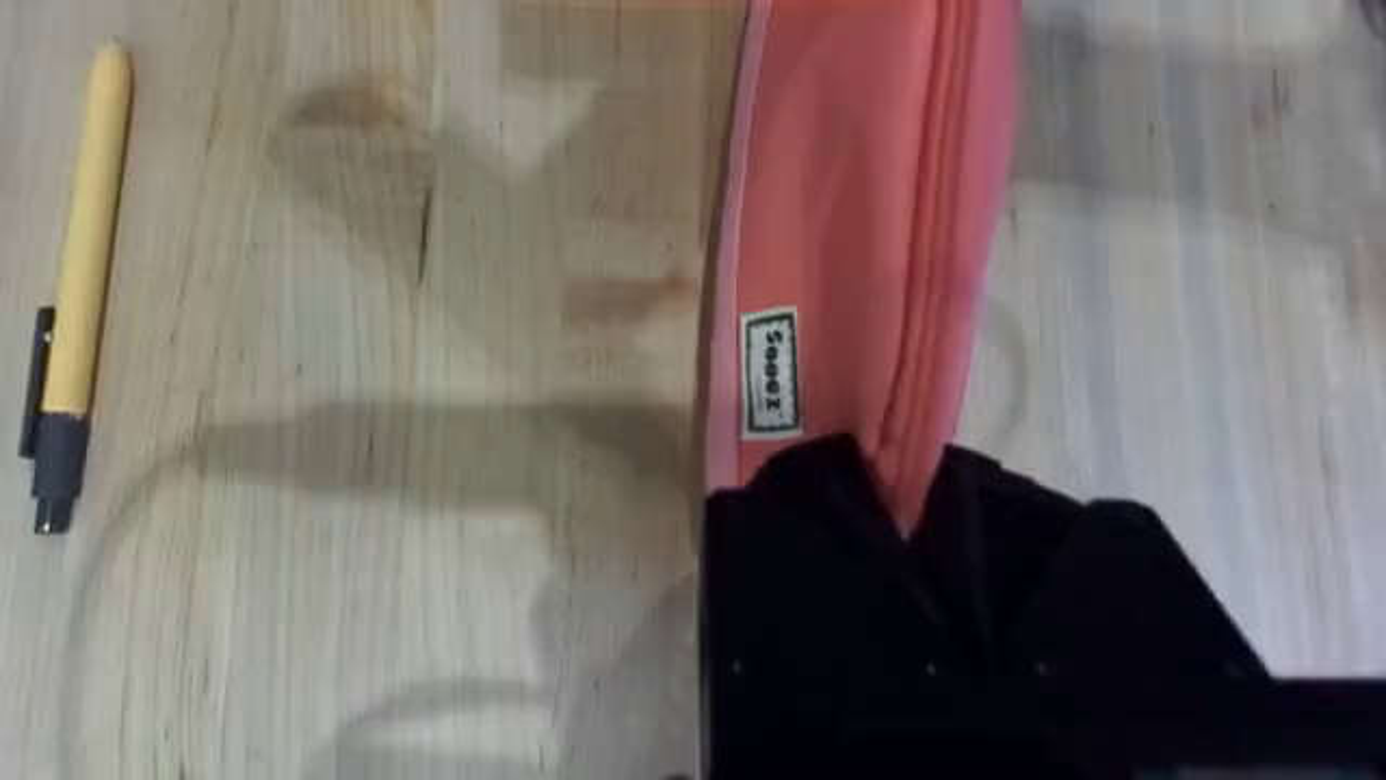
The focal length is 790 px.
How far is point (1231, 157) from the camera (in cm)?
32.0
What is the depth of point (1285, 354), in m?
0.311
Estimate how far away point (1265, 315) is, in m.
0.312
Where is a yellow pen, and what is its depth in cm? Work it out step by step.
Location: (79, 282)
Edges: (42, 534), (108, 44)
Span in pixels = √((108 − 42)² + (534 − 44)²) = 494 px
True span ≈ 14.6 cm
Distance = focal length × true span ÷ span in pixels = 790 × 14.6 ÷ 494 = 23.3 cm
